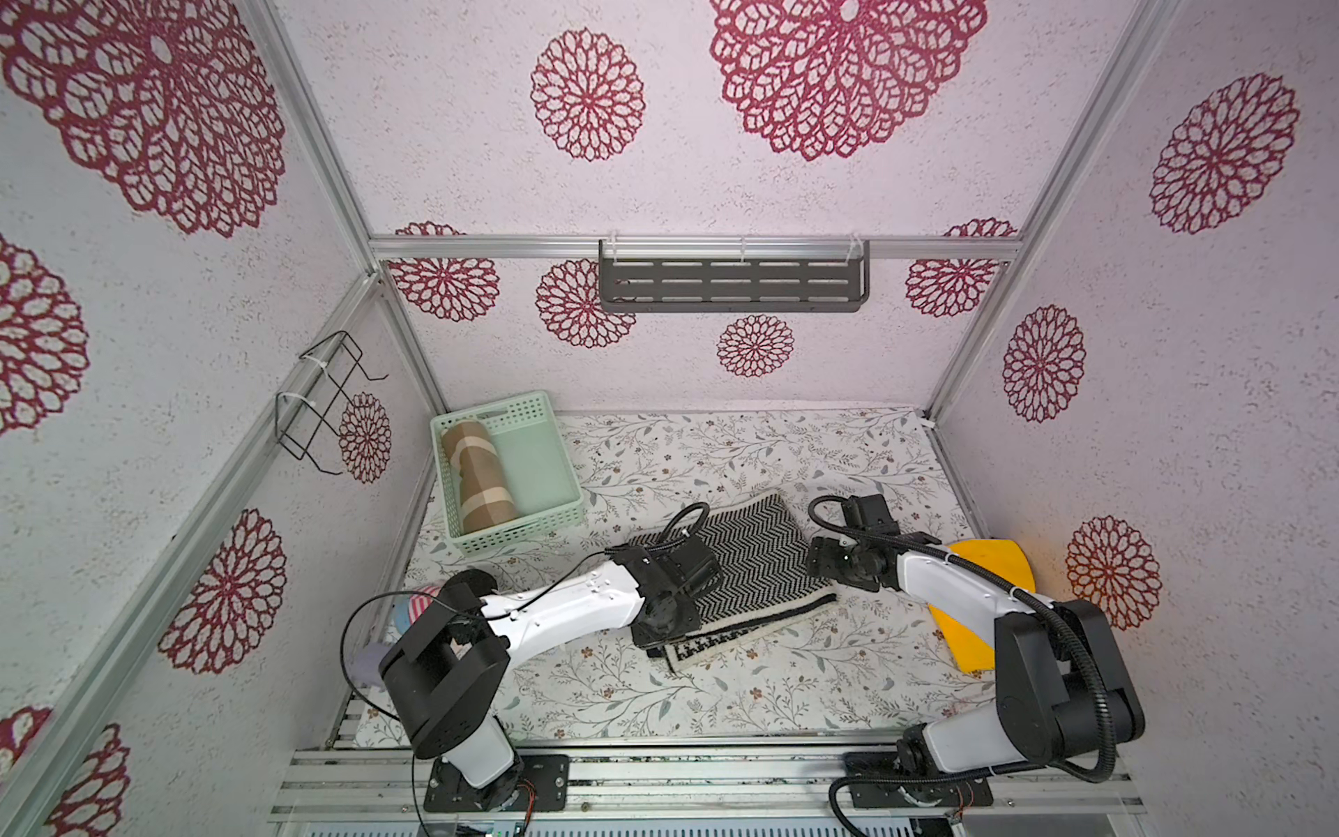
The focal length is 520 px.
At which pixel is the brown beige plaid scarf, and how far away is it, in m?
(486, 498), 1.003 m
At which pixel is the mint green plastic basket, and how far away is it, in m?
(504, 473), 1.160 m
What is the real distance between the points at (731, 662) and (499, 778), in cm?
39.4
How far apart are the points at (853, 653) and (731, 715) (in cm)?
23.6
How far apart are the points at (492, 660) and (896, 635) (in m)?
0.731
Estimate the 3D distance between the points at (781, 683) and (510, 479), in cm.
68.4
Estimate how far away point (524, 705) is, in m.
0.827
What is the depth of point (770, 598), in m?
0.915
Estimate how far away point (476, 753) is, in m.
0.576
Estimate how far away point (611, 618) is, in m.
0.568
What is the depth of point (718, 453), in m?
1.177
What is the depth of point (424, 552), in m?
1.006
